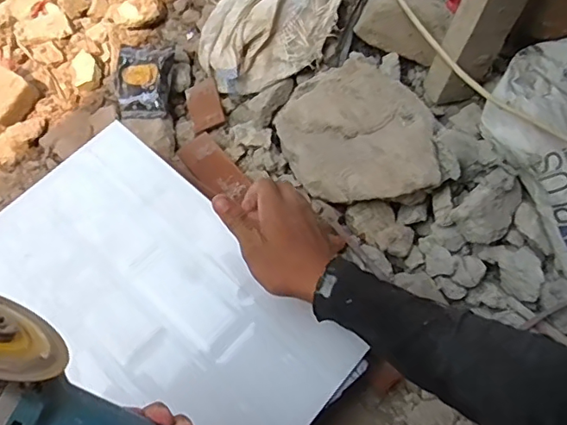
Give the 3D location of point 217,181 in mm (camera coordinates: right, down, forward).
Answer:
(-89, -42, 702)

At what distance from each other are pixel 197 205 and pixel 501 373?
35.6 cm

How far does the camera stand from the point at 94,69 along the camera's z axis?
816mm

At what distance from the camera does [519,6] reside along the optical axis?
22.40 inches

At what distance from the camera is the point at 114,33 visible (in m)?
0.835

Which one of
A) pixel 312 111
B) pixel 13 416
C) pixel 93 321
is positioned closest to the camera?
pixel 13 416

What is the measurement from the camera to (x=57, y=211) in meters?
0.592

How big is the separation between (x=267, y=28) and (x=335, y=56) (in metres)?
0.102

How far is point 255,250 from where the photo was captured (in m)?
0.493

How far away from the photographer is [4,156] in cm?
77.6

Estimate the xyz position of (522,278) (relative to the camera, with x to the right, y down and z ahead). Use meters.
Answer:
(0.292, 0.081, 0.648)

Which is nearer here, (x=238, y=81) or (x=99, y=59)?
(x=238, y=81)

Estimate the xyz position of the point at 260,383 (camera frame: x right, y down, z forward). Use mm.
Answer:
(-24, 172, 536)

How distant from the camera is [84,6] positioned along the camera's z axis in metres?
0.916

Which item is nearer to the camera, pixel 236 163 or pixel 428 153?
pixel 428 153

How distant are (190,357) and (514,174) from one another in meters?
0.437

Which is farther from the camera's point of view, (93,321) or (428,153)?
(428,153)

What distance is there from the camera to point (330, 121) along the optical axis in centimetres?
66.0

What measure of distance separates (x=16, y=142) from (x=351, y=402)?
593mm

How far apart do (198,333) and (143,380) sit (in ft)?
0.225

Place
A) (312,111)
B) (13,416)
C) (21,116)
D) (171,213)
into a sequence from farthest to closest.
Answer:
(21,116), (312,111), (171,213), (13,416)

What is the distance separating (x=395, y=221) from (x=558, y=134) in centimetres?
21.8

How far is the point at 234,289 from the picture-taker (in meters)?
0.576
